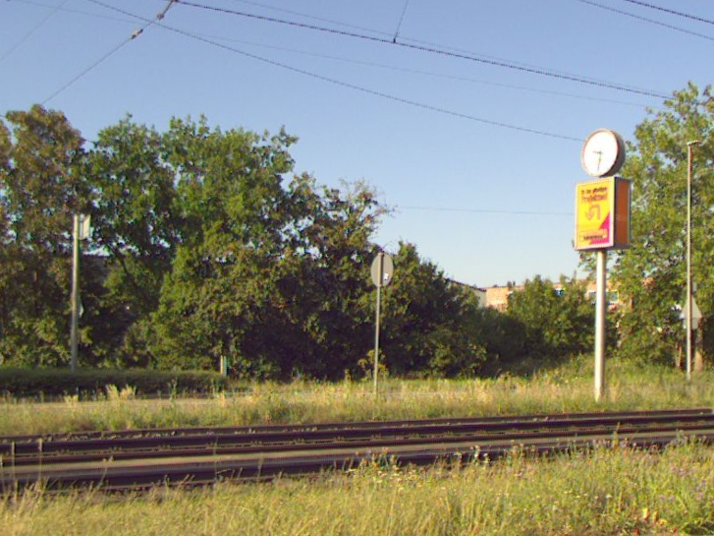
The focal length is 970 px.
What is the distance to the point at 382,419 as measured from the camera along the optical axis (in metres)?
15.3

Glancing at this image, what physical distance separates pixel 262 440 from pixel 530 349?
40.4 m

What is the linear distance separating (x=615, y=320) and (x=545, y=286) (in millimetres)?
4241

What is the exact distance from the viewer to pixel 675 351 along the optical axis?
2000 inches

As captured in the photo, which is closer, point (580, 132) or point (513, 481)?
point (513, 481)

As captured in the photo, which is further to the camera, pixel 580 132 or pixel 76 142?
pixel 76 142

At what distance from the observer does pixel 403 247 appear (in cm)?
4306

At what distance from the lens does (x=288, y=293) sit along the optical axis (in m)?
43.8

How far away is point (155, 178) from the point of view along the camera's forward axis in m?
44.6

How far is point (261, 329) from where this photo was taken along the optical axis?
139ft

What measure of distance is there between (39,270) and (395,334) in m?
16.0

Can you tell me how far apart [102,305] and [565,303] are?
1013 inches

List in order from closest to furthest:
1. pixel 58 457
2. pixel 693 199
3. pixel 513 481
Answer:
pixel 513 481 → pixel 58 457 → pixel 693 199

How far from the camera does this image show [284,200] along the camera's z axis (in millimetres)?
46032

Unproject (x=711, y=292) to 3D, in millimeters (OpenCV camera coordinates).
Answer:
(15965, 1101, 44438)

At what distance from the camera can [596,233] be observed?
1955cm

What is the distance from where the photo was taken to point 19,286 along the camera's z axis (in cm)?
4165

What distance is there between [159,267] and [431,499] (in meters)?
39.1

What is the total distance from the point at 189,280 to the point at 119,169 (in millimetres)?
5396

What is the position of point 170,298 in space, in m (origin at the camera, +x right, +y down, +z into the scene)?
(-7.85, 1.24, 40.25)

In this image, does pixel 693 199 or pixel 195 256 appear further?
pixel 693 199

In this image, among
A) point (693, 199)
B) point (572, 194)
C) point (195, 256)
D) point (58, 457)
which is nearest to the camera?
point (58, 457)

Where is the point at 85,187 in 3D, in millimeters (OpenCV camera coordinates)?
(-11535, -3283, 40810)
